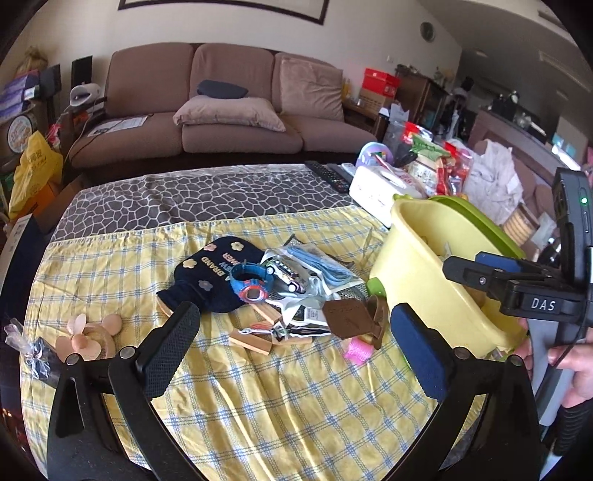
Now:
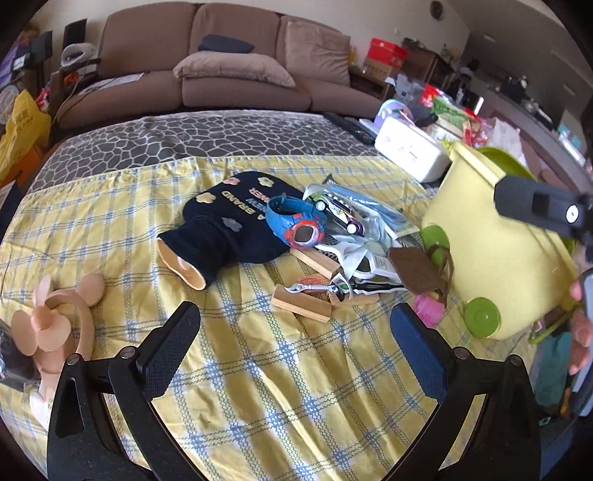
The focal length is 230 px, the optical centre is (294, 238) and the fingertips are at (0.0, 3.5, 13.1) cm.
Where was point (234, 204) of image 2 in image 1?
[210, 268]
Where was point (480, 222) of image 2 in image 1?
[413, 276]
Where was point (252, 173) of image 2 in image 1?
[228, 238]
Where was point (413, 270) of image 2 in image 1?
[344, 319]
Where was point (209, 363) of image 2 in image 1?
[186, 374]
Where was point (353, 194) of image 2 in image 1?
[305, 255]
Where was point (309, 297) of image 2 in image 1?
[255, 337]
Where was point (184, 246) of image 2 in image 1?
[171, 302]
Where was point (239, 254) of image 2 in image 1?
[208, 307]
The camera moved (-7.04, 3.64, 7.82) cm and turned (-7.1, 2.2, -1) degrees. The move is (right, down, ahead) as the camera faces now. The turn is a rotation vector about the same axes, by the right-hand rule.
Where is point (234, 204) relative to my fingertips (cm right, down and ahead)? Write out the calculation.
In image 1: (210, 268)
Lens distortion: too large to triangulate
Estimated depth ≈ 22.5 cm
Right of the camera ≈ -6.1 cm
Down from the camera ≈ -3.4 cm
Offset = (right, down, depth) - fingertips = (-6.1, -3.4, 22.5) - (0.0, 3.5, 13.1) = (-6.1, -6.9, 9.4) cm
Between the fingers? no
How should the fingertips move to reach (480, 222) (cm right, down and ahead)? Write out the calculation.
In image 1: (413, 276)
Lens distortion: too large to triangulate
Estimated depth ≈ 18.5 cm
Right of the camera ≈ 19.9 cm
Down from the camera ≈ -1.7 cm
Offset = (right, down, depth) - fingertips = (19.9, -1.7, 18.5) - (0.0, 3.5, 13.1) = (19.9, -5.2, 5.4) cm
Between the fingers? no
